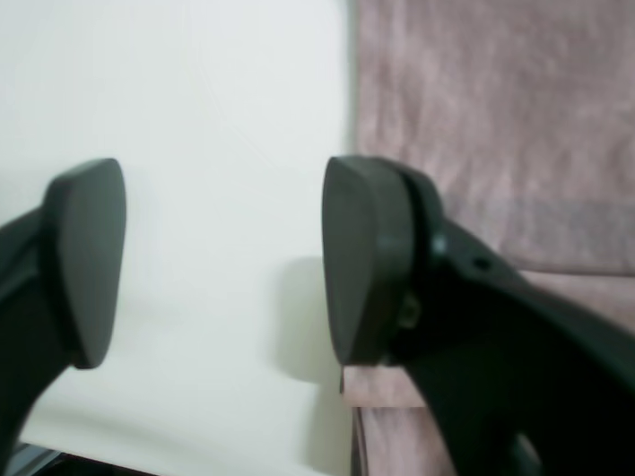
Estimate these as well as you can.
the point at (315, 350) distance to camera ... 0.222 m
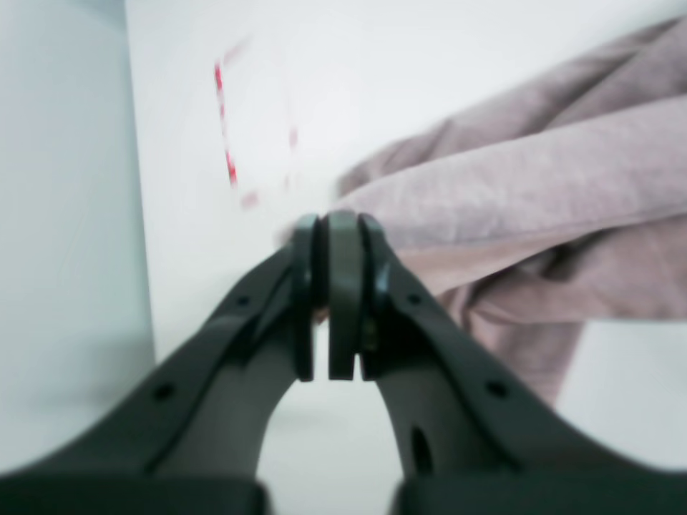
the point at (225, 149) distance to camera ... 0.378 m
